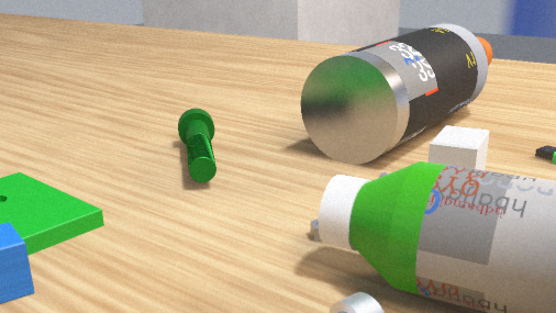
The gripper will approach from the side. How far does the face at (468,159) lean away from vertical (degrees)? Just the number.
0

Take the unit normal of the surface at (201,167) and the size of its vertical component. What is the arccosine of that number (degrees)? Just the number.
90

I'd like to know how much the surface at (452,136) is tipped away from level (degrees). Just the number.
0

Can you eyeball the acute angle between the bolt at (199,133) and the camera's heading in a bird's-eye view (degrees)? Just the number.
9

